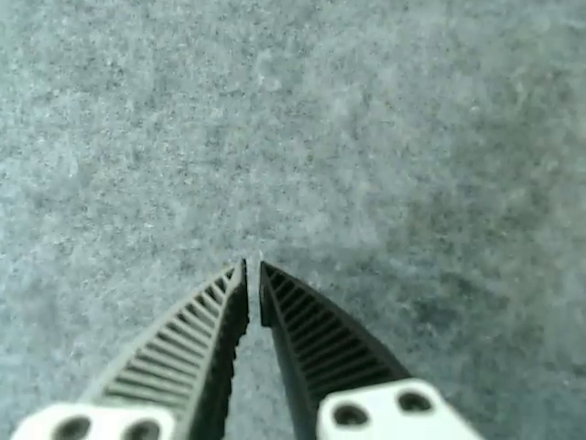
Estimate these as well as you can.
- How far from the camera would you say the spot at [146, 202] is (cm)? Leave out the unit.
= 14.4
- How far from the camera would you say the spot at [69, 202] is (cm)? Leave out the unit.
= 14.5
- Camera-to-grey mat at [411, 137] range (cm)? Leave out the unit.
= 14.6
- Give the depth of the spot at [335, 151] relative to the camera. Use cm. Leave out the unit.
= 14.6
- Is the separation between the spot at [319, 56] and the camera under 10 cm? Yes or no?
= no
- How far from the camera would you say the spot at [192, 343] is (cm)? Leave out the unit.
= 9.2
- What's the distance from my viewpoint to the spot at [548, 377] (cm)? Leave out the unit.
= 13.2
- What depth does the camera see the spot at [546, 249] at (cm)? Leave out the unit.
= 13.8
